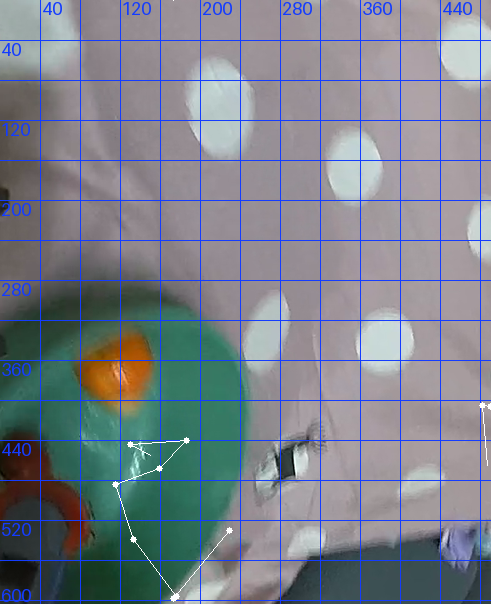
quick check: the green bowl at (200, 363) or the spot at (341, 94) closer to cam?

The green bowl at (200, 363)

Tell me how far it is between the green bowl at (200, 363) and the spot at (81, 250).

9.8 centimetres

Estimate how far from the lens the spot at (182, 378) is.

31.1 centimetres

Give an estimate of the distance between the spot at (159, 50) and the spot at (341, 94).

22.7 centimetres

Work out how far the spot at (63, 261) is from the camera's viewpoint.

23.0 centimetres

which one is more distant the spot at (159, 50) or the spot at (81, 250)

The spot at (159, 50)

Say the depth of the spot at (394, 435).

59.7 centimetres

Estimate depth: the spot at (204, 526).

32.1 centimetres

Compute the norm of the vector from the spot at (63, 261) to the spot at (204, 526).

19.9 centimetres

